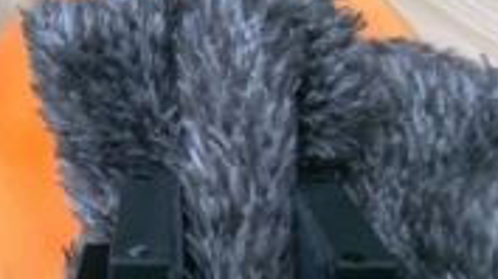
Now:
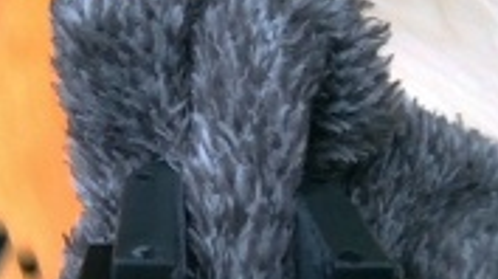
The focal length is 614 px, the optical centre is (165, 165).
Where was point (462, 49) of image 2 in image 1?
hidden
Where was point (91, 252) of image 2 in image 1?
on the gripper
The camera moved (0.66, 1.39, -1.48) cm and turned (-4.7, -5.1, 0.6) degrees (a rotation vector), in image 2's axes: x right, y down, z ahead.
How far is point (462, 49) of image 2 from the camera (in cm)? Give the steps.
In image 1: hidden, so can't triangulate
Estimated depth ≈ 23.4 cm
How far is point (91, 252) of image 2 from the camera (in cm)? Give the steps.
In image 1: it moves with the camera, so can't triangulate
Estimated depth ≈ 8.6 cm
